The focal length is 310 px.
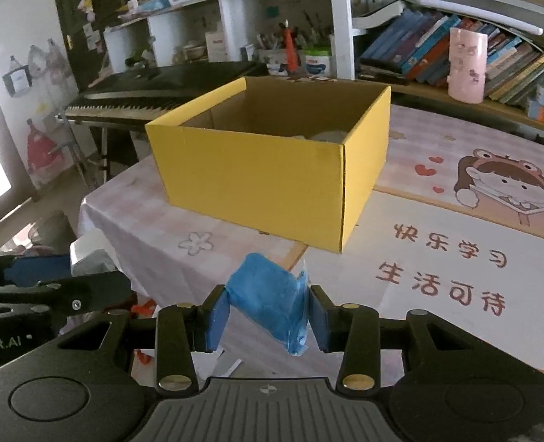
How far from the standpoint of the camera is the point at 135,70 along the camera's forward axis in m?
1.167

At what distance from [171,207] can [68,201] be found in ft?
6.737

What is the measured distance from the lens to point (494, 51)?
1.610 ft

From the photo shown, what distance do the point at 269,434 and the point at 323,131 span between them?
0.451m

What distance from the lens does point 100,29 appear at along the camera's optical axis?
4.921 ft

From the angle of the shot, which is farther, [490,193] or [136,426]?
[490,193]

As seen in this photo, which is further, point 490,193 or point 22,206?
point 22,206

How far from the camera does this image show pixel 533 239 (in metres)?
0.277

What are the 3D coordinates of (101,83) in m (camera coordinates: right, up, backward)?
(-0.777, 0.631, -1.173)

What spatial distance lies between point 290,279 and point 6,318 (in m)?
0.115

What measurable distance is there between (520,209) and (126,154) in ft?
5.663

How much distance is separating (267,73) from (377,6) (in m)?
0.406

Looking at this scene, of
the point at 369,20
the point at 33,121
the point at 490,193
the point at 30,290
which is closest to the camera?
the point at 30,290

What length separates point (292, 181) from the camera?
276 mm

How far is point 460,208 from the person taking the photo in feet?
1.108

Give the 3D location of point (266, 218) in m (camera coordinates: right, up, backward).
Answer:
(-0.006, 0.003, -0.324)

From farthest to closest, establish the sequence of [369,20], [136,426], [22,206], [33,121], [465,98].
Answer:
[22,206] > [33,121] > [369,20] > [465,98] > [136,426]

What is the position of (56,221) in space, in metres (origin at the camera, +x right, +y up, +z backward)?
(-1.012, -0.006, -1.221)

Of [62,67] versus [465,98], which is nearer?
[465,98]

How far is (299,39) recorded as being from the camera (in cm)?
86.0

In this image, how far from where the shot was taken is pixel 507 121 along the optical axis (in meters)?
0.560

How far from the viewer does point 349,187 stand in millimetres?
268

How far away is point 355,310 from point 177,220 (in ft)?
1.043
